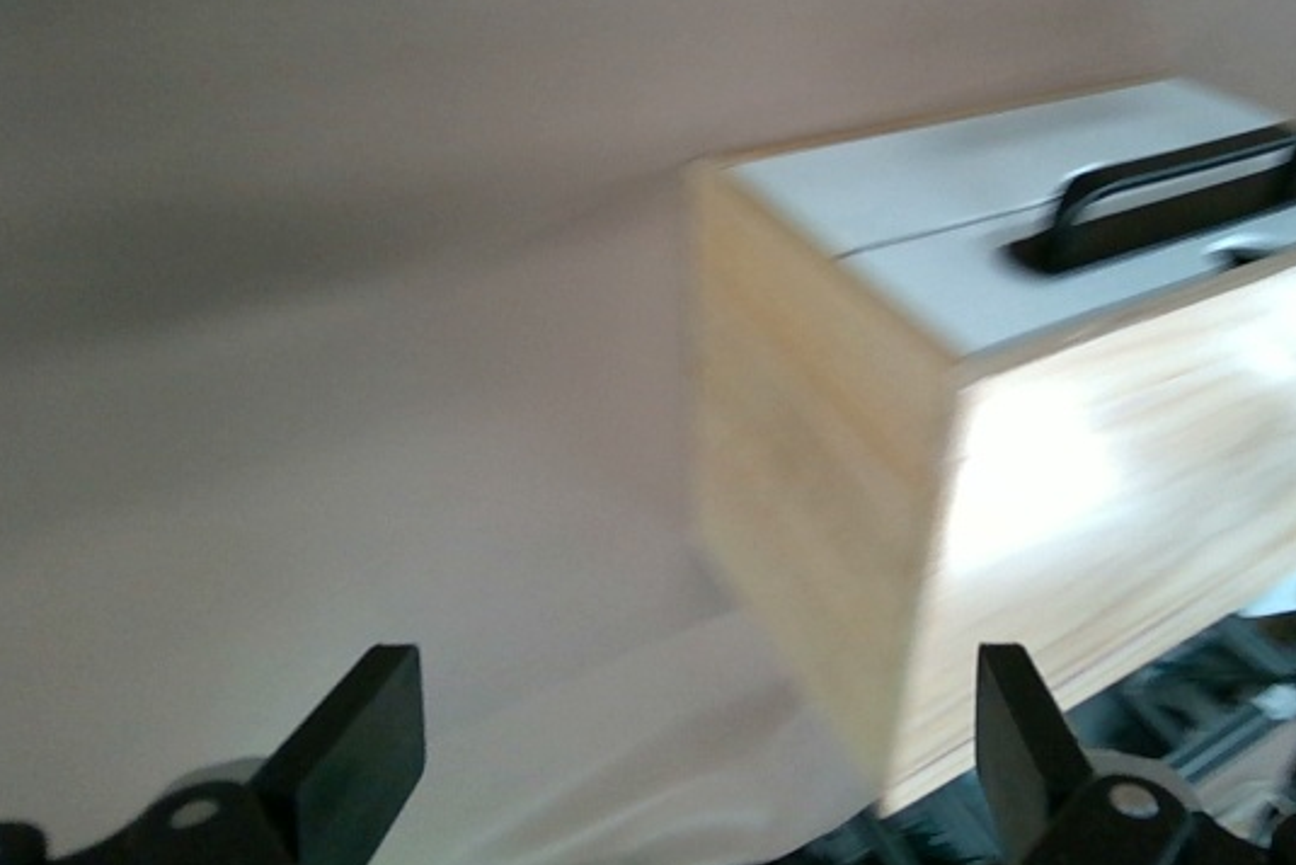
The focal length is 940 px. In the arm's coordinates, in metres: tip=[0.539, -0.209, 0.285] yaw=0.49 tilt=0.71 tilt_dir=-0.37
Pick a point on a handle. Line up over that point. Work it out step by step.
Handle: at (1178, 190)
Where the gripper would land: (371, 110)
Error right in the picture ≈ 0.303 m
Error up in the picture ≈ -0.052 m
Picture right, in the arm's axes = (cos(yaw), sin(yaw)) = (cos(0.49), sin(0.49)) = (0.882, 0.471)
Picture up, in the arm's axes = (-sin(yaw), cos(yaw)) = (-0.471, 0.882)
Move = error right * picture right + error up * picture up = 0.303 * (0.882, 0.471) + (-0.052) * (-0.471, 0.882) = (0.292, 0.097) m
Target = tip + move = (0.539, -0.209) + (0.292, 0.097) = (0.831, -0.112) m
Length of the move = sqrt(0.292^2 + 0.097^2) = 0.308 m
Lined up before moving (within 0.02 m)? 0.308 >= 0.02, so no
